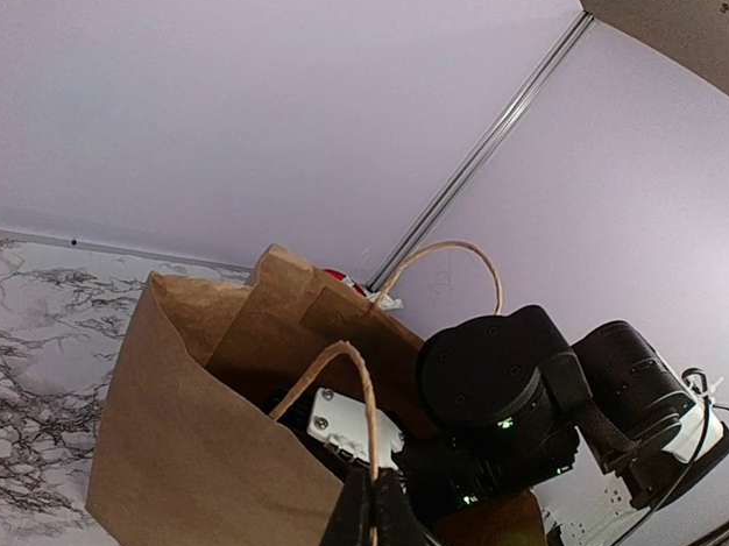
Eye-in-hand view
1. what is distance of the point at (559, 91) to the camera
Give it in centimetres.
80.2cm or so.
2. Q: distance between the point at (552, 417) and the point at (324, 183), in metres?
0.672m
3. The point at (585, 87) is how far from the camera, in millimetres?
758mm from the camera.
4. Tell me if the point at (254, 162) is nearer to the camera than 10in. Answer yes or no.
no
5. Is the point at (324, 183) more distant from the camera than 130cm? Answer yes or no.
no
